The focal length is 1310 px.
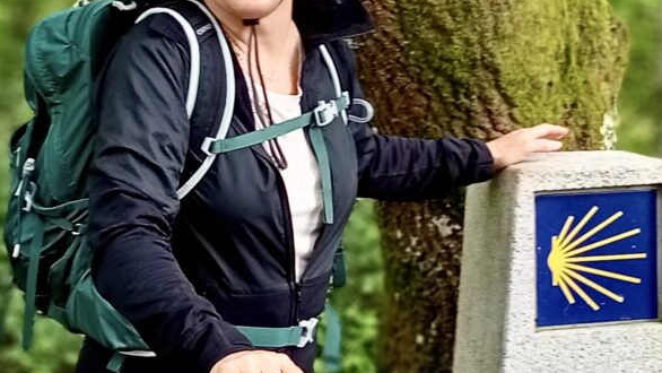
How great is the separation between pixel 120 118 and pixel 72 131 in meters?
0.22

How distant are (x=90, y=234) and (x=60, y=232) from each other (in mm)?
305

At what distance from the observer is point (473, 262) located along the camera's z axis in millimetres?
3219

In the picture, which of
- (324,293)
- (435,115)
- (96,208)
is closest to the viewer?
(96,208)

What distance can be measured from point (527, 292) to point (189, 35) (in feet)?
3.08

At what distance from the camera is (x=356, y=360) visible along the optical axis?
4.96 m

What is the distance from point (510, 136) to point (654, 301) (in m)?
0.53

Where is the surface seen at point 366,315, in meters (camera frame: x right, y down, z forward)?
(0.15, 0.55, 5.52)

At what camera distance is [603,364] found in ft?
9.75

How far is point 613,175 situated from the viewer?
294 cm

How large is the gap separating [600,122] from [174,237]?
4.90ft

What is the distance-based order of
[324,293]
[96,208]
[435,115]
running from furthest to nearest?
[435,115]
[324,293]
[96,208]

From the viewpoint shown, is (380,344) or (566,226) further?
(380,344)

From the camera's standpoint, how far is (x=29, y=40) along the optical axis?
9.10ft

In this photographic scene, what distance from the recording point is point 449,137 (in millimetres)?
3282

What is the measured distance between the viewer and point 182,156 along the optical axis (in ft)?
8.32

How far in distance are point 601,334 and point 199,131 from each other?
1.05m

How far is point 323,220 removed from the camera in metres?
2.77

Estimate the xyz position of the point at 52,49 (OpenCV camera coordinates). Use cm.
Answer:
(-57, -28, 274)

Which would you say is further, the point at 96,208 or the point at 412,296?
the point at 412,296

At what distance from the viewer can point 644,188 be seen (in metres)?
2.98

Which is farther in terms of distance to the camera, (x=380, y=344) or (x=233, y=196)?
(x=380, y=344)

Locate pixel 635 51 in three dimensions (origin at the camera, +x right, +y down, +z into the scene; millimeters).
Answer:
(3241, -1440, 13794)
